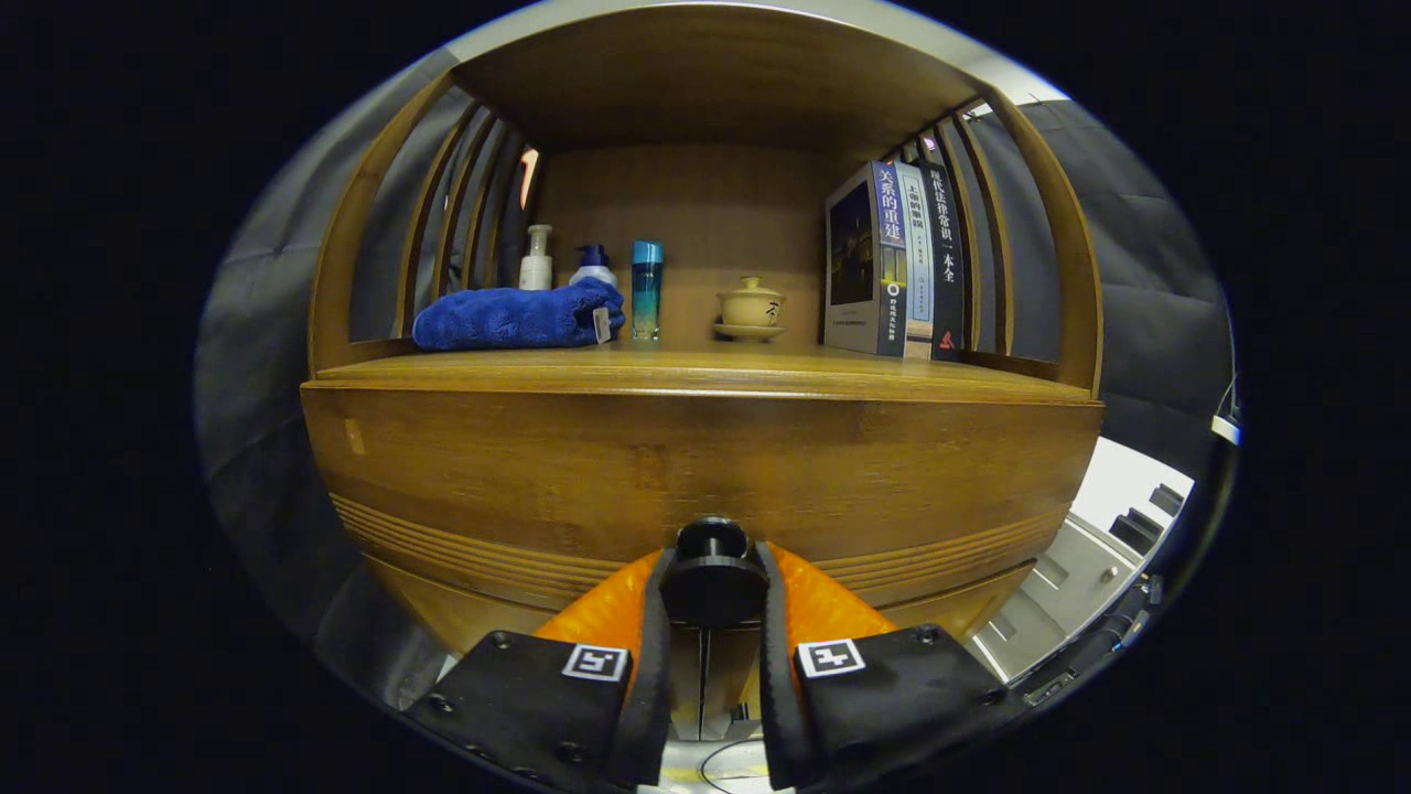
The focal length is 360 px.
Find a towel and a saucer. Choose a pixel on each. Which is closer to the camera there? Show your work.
Towel: pixel (477, 318), depth ≈ 24.1 cm
Saucer: pixel (746, 332), depth ≈ 41.1 cm
Compare the depths: 24.1 < 41.1
Closer: towel
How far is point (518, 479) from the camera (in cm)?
14.2
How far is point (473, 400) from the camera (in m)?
0.134
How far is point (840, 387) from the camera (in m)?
0.143
